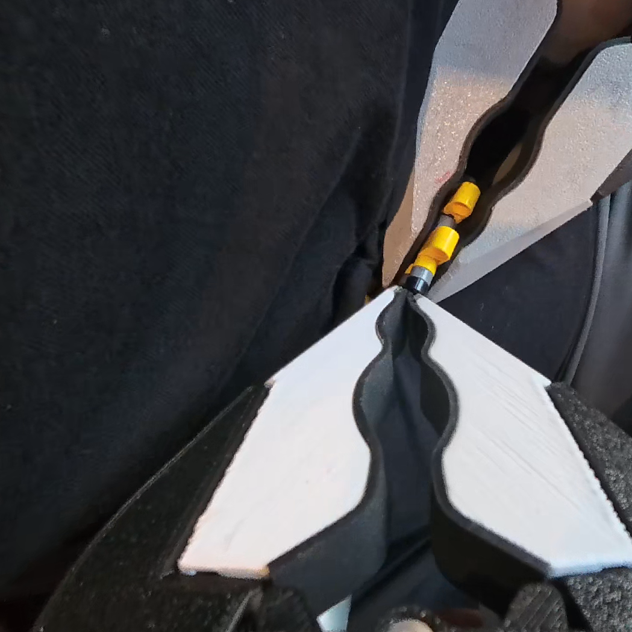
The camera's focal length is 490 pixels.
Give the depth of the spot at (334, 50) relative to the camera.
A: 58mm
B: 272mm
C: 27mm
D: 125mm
D

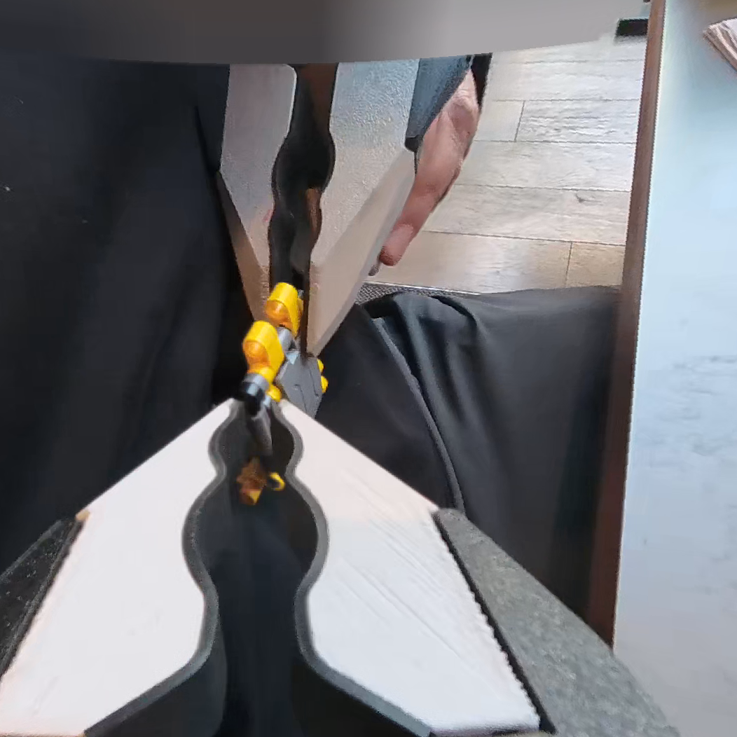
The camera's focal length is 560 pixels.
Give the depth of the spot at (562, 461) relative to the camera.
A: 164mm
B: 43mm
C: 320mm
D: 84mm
C

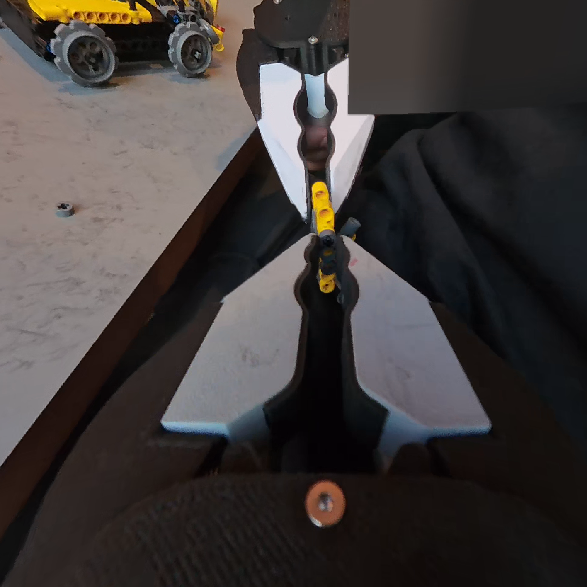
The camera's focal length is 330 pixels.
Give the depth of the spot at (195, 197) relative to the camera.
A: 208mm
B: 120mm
A

